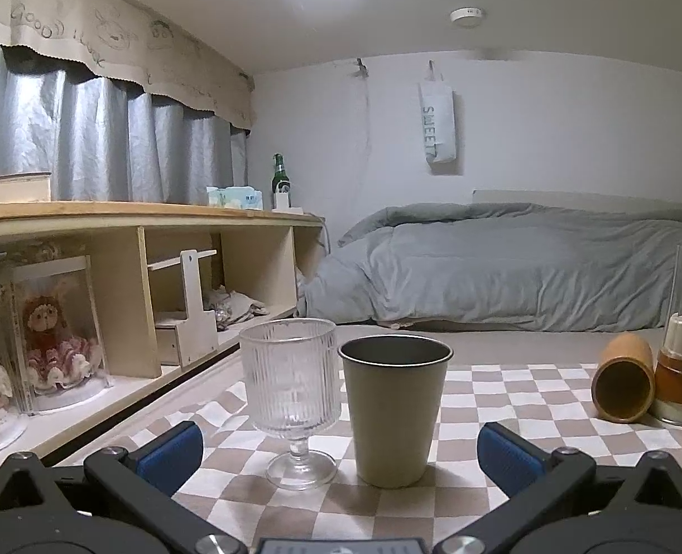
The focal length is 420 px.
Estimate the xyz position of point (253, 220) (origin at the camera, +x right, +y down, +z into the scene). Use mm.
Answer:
(-215, -142, 1015)

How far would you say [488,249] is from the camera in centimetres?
118.0

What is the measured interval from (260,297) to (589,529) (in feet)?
4.263

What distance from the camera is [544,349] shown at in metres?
0.878

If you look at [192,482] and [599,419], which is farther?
[599,419]

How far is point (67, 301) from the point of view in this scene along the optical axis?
1.891 feet

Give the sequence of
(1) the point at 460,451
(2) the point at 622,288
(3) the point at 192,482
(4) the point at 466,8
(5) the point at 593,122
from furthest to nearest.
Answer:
(5) the point at 593,122 > (4) the point at 466,8 > (2) the point at 622,288 > (1) the point at 460,451 > (3) the point at 192,482

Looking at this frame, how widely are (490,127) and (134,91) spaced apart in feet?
3.968

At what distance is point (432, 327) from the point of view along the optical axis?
3.652 feet

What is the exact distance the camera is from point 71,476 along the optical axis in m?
0.077

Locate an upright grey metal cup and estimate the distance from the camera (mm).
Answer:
(395, 412), 273 mm

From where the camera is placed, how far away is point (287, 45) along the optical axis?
4.513 feet

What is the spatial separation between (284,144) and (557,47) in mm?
1168

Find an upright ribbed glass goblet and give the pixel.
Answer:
(292, 401)

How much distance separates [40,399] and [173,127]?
0.962m

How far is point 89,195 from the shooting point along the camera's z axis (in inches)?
33.48

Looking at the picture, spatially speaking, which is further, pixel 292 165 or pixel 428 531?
pixel 292 165

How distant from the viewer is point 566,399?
1.346 feet

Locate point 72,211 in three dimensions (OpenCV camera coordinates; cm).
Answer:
(-35.0, -9.6, 46.0)
